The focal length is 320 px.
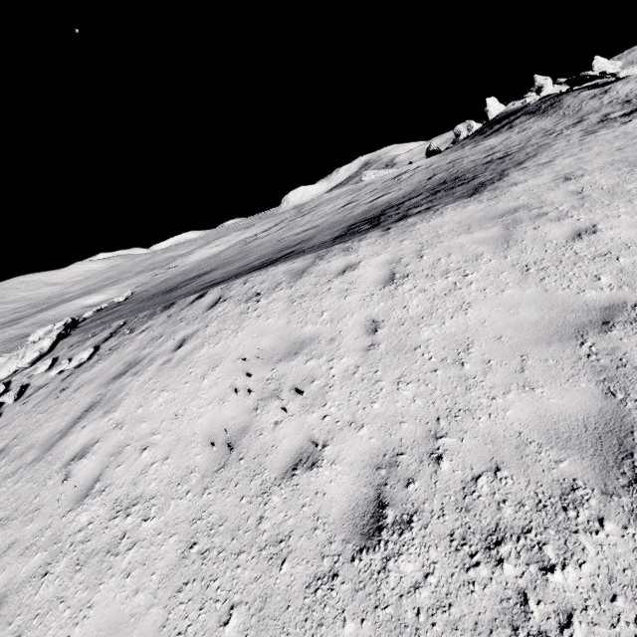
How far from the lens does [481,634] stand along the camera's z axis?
2.17 m

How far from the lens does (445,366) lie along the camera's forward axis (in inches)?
161

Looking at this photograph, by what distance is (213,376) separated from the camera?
217 inches

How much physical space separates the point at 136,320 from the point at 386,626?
30.4 ft

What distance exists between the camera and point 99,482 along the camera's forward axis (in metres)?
4.54

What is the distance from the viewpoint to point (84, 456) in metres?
5.19

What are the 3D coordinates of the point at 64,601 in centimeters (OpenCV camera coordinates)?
(-273, 304, 341)

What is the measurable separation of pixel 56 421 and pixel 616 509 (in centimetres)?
877

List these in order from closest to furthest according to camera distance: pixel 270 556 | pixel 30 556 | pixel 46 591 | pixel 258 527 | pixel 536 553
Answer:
1. pixel 536 553
2. pixel 270 556
3. pixel 258 527
4. pixel 46 591
5. pixel 30 556

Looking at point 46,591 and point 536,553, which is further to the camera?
point 46,591

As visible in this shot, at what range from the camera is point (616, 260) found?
4617mm

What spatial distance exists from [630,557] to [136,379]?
7.18 m

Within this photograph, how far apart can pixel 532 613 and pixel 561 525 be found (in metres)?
0.67

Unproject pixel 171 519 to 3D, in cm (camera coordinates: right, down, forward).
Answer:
(-173, 236, 375)

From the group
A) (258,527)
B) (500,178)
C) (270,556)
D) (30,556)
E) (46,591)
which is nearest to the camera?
(270,556)

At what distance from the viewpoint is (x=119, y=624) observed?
3033mm

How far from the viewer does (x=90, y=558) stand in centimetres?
371

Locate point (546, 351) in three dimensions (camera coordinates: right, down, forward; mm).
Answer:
(2684, 392, 3742)

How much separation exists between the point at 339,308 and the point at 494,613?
4400 mm

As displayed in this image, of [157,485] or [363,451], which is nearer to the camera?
[363,451]

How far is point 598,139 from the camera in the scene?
36.3 feet

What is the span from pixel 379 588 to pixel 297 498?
1142mm

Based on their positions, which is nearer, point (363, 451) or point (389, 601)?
point (389, 601)
